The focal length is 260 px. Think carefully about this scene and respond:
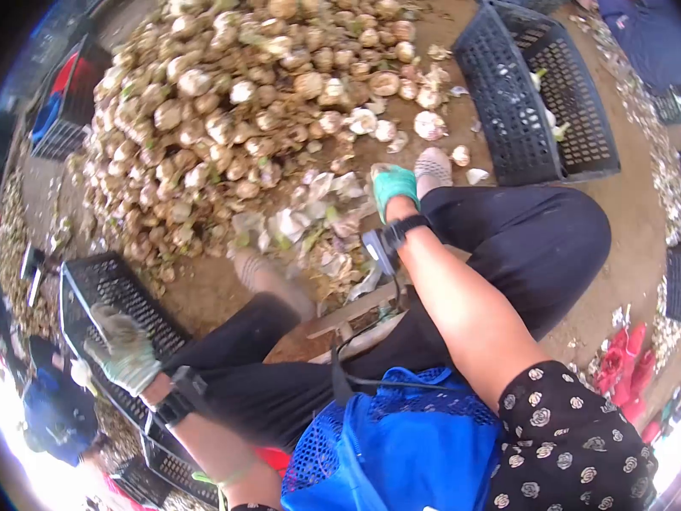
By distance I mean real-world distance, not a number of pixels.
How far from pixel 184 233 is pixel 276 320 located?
0.284 metres

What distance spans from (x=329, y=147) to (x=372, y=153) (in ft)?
0.323

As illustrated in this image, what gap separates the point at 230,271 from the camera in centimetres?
60.5

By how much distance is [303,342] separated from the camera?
0.612 metres

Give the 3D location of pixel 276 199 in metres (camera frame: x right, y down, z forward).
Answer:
(-0.147, -0.126, 0.574)

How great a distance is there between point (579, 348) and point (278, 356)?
3.734 feet

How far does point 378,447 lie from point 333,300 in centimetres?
42.8

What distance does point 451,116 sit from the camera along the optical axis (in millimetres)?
539

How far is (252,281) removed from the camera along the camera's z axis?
568 millimetres

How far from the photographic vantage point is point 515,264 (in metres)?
0.242

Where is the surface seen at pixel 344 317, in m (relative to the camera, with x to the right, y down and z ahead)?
(0.007, 0.142, 0.587)

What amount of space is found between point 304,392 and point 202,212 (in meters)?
0.439

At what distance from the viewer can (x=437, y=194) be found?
0.453 meters

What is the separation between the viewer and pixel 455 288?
0.808 ft

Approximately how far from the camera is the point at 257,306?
1.715 feet

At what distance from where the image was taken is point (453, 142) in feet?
1.817

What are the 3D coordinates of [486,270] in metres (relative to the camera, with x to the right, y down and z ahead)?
(0.174, 0.018, 0.279)
